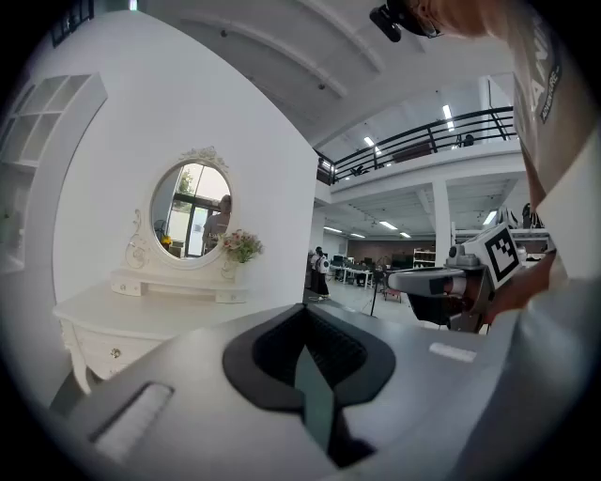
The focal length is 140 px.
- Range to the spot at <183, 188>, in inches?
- 23.8 in
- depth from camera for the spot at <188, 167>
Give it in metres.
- 0.602 m
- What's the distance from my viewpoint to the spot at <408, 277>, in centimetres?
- 15.7 cm
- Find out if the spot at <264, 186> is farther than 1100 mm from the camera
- No
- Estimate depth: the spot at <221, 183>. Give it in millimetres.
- 731 mm
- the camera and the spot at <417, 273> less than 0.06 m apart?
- No
